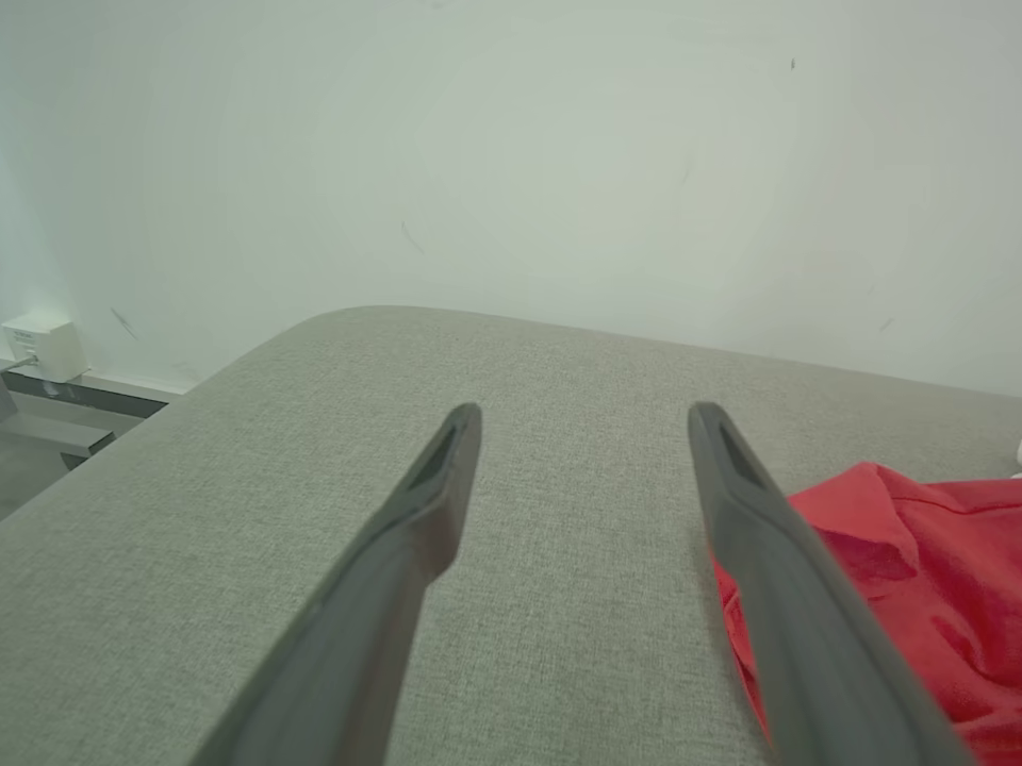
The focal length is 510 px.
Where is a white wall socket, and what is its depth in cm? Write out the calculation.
Location: (40, 343)
Endpoints: (34, 311), (58, 382)
Size in pixels = √((58 - 34)² + (382 - 311)²) = 75 px
Actual size ≈ 10.9 cm
Depth = focal length · actual size / size in pixels = 510 · 10.9 / 75 = 74.1 cm
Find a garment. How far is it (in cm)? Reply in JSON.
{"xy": [1016, 595], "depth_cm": 19.2}
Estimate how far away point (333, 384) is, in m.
0.344
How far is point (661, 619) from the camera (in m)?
0.209
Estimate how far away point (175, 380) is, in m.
0.754
